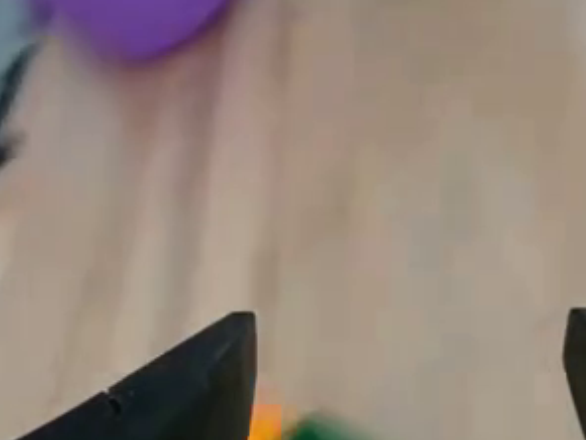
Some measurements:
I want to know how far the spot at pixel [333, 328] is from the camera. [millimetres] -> The spot at pixel [333, 328] sits about 313 millimetres away.
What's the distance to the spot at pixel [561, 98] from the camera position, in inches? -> 13.5 inches from the camera.
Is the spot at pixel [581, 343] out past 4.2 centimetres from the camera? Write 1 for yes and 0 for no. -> 1
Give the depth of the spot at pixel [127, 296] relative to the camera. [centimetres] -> About 36.9 centimetres from the camera.
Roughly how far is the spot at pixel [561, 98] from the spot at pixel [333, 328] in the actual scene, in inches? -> Approximately 7.0 inches.
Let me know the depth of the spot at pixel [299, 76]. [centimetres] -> 42.4 centimetres.
